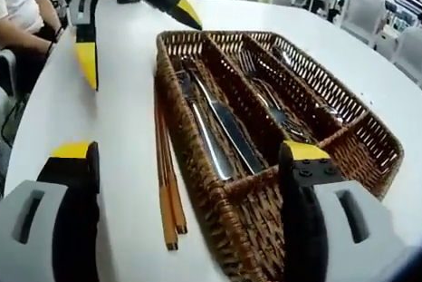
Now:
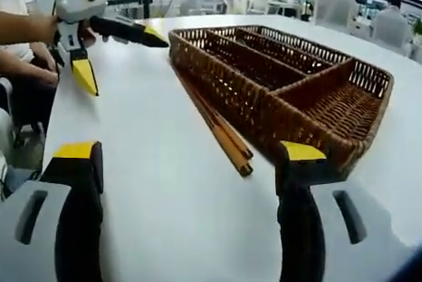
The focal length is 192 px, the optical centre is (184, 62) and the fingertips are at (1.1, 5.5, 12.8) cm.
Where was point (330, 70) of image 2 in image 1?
[336, 136]
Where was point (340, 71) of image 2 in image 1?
[348, 131]
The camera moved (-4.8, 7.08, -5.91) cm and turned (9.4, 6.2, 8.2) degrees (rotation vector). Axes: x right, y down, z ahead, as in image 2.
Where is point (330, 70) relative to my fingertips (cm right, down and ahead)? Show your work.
Same point in image 1: (336, 136)
Lens distortion: too large to triangulate
Depth ≈ 20.3 cm
Right of the camera ≈ 19.6 cm
Down from the camera ≈ 1.0 cm
Offset = (right, down, depth) - fingertips = (19.6, 1.0, 20.3) - (1.1, 5.5, 12.8) = (18.5, -4.5, 7.5) cm
Between the fingers? no
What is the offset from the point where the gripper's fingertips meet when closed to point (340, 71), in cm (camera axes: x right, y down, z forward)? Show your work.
Same point in image 1: (348, 131)
Lens distortion: too large to triangulate
Depth ≈ 22.3 cm
Right of the camera ≈ 24.0 cm
Down from the camera ≈ 1.3 cm
Offset = (right, down, depth) - fingertips = (24.0, 1.3, 22.3) - (1.1, 5.5, 12.8) = (22.9, -4.2, 9.5) cm
Between the fingers? no
